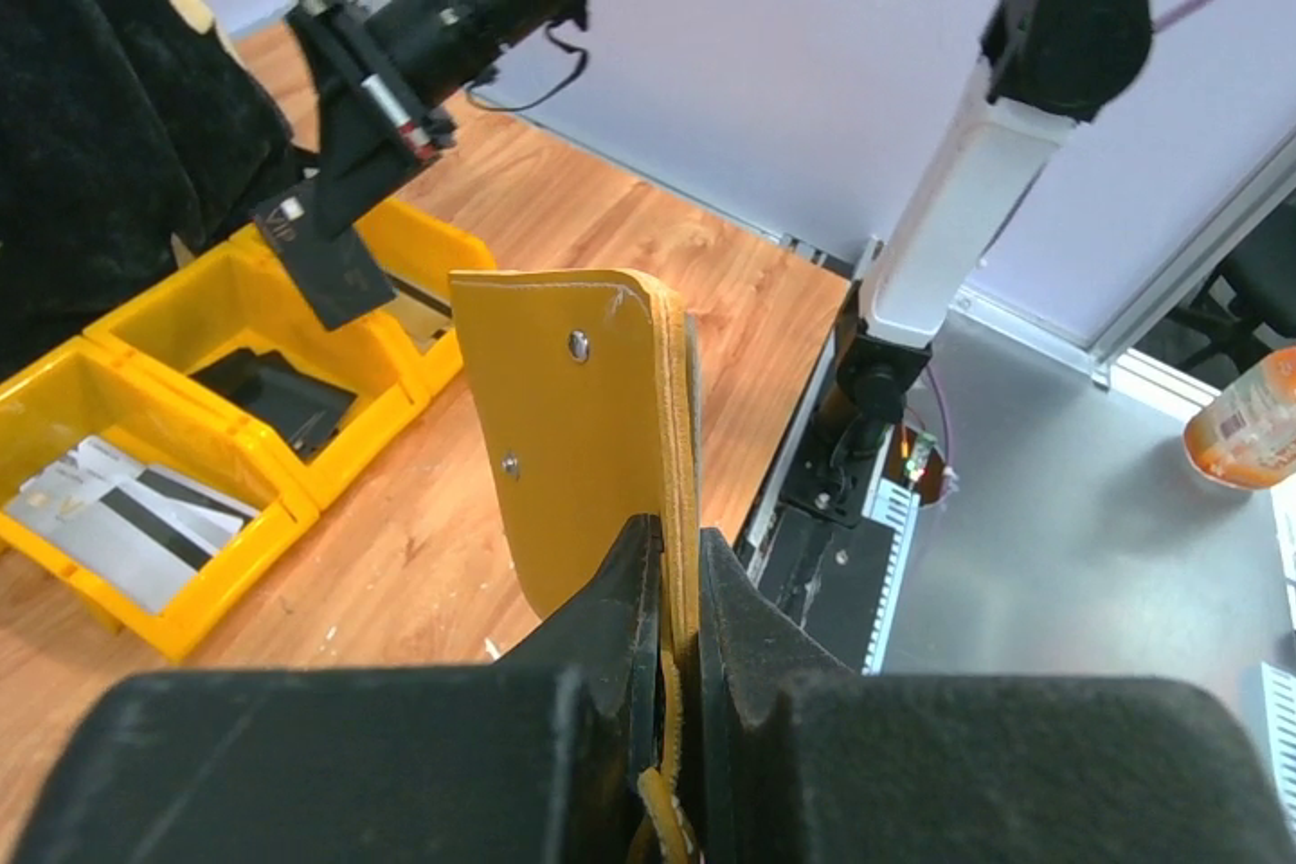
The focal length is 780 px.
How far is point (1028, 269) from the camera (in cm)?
85.6
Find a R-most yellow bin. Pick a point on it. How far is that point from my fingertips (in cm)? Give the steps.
Where the fingertips would meet: pixel (683, 537), depth ≈ 14.9 cm
R-most yellow bin: pixel (81, 395), depth ≈ 49.5 cm
Ahead = object depth - fingertip depth = 49.5 - 14.9 = 34.6 cm
Right of the fingertips ≈ -38.9 cm
Down from the fingertips ≈ -4.7 cm
Distance = √(ahead² + right² + down²) = √(34.6² + (-38.9)² + (-4.7)²) = 52.3 cm
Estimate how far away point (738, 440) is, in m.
0.676
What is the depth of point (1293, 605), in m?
0.736
